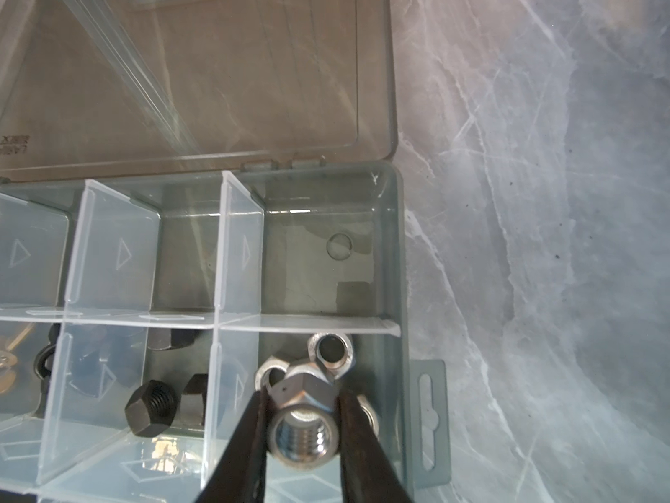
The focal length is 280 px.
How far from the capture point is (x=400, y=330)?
0.354 ft

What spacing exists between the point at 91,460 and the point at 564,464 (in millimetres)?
223

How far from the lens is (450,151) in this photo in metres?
0.174

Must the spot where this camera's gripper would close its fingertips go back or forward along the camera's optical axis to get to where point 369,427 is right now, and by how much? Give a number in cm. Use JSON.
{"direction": "back", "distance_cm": 1.8}

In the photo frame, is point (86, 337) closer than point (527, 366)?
Yes

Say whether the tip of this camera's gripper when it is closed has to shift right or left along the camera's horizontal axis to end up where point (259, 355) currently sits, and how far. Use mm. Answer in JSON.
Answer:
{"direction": "left", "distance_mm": 32}

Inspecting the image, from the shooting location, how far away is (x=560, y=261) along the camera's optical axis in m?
0.162

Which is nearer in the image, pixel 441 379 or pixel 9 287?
pixel 441 379

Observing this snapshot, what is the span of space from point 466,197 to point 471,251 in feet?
0.096

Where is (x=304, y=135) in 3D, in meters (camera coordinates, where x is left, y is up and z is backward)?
(0.020, 0.071, -0.180)

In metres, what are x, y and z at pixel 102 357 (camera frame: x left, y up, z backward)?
(0.119, -0.051, -0.132)

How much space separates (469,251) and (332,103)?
11.9 centimetres

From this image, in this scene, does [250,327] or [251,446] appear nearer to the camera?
[251,446]

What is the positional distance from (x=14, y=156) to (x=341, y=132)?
228 mm

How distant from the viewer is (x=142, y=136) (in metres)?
0.189

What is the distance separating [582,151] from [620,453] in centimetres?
14.0

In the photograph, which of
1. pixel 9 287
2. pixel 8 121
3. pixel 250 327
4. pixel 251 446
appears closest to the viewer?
pixel 251 446

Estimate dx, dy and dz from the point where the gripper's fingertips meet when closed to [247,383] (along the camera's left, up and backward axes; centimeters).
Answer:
(3.3, -1.5, -4.6)

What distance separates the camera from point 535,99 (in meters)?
0.175

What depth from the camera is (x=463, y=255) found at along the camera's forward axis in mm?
165

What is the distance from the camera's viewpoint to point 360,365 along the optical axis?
0.519 feet

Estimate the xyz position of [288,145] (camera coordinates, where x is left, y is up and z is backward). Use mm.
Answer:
(31, 65, -180)

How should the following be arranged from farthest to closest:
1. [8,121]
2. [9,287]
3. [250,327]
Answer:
[8,121] > [9,287] > [250,327]

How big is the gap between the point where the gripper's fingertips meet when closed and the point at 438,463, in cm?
6.1

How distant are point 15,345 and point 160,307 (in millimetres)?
85

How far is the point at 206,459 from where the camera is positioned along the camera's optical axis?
0.103m

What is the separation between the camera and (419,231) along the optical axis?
0.553ft
